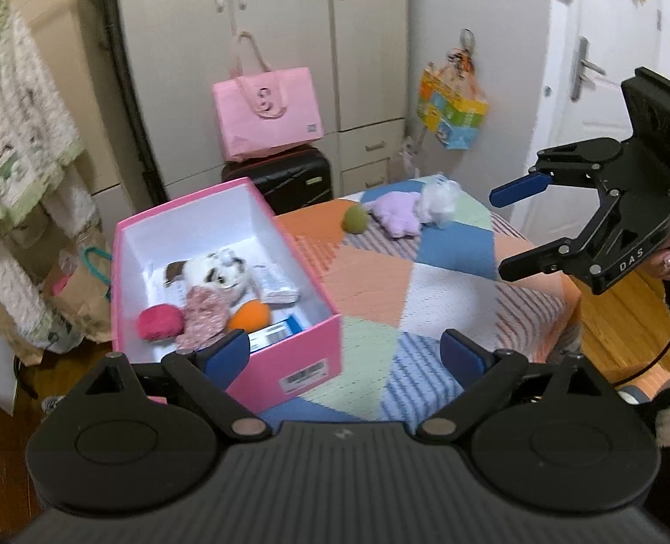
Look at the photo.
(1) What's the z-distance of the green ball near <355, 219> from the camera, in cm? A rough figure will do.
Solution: 50 centimetres
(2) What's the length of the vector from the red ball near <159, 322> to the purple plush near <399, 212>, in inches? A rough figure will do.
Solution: 15 inches
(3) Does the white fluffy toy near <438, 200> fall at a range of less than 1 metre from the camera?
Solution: yep
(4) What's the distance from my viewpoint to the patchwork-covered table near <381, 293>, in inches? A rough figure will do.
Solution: 17 inches
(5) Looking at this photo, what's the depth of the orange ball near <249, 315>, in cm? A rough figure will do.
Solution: 36 centimetres
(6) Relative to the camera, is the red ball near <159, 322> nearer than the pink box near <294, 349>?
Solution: nope
